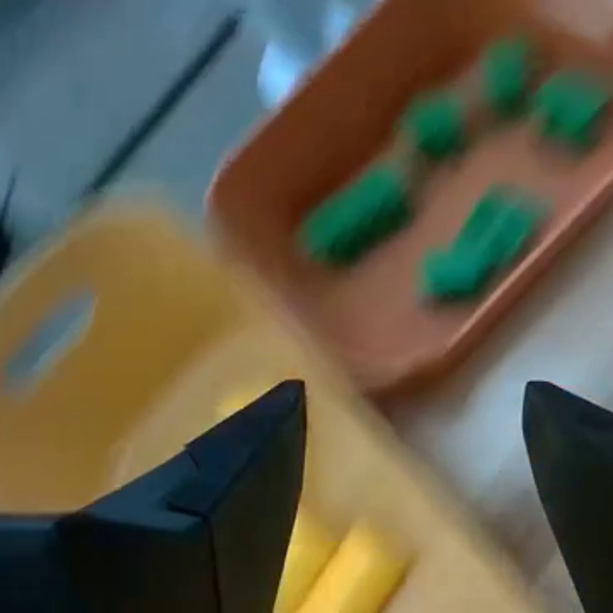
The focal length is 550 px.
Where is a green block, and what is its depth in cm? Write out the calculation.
Location: (431, 120)
Endpoints: (430, 96), (436, 159)
Size in the image = sqrt((436 - 430)^2 + (159 - 96)^2) = 63 px
Actual size ≈ 3.5 cm
Depth = focal length * actual size / size in the image = 550 * 3.5 / 63 = 30.6 cm
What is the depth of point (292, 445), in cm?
8.9
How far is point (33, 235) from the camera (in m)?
1.757
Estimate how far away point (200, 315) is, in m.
0.293
